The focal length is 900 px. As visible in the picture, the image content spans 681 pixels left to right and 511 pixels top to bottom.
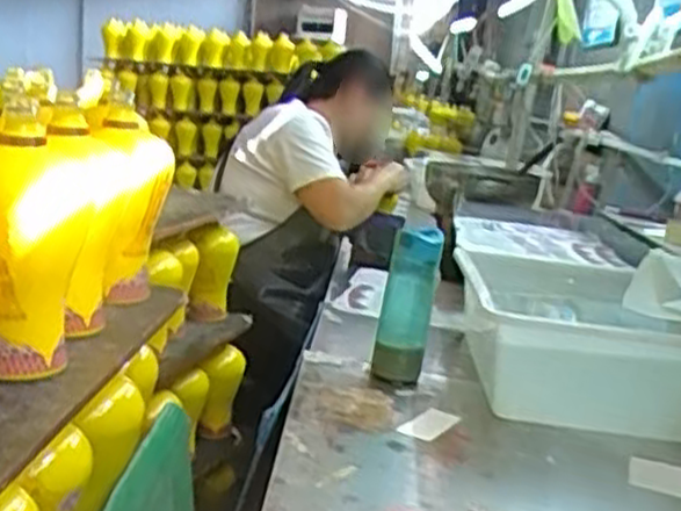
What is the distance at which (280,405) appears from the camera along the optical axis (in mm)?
1093

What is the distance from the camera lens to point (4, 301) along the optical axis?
0.641 metres

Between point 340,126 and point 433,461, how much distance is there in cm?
96.1

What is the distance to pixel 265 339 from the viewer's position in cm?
178.5

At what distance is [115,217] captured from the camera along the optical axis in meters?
0.826

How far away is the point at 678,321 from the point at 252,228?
2.781 feet

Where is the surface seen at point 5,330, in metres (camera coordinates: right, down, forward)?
(-0.243, 0.054, 0.649)

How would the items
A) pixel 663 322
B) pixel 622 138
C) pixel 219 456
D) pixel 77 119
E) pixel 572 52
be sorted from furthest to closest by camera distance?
pixel 622 138 > pixel 219 456 > pixel 572 52 > pixel 663 322 > pixel 77 119

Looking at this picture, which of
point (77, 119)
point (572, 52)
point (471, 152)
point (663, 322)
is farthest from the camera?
point (471, 152)

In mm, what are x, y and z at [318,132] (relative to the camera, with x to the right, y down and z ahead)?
(-39, -215, 1582)

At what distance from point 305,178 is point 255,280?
0.842 feet

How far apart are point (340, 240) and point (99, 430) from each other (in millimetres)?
1111

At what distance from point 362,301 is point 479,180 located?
441 mm

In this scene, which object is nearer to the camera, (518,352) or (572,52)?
(518,352)

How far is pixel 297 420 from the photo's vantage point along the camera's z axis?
1034 millimetres

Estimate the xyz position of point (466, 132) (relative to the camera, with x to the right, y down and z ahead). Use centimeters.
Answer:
(40.0, -38.7, 285.6)

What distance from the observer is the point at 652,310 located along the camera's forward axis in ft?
3.942

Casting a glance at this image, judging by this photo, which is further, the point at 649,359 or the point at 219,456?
the point at 219,456

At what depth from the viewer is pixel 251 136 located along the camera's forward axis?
1695 millimetres

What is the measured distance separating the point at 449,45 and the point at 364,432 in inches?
72.68

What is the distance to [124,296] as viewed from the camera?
2.887ft

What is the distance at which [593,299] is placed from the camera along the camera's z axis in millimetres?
1345

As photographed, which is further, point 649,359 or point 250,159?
point 250,159
